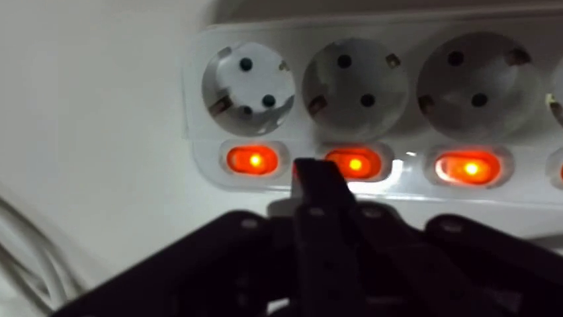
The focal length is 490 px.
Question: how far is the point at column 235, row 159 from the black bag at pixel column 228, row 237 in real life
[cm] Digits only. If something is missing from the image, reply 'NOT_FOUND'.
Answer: NOT_FOUND

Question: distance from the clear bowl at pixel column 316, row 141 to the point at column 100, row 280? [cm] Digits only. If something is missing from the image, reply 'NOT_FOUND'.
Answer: NOT_FOUND

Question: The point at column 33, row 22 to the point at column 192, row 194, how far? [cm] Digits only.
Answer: 12.4

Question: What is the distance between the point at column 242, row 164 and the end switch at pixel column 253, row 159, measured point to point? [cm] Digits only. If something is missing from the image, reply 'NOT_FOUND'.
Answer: 0.6

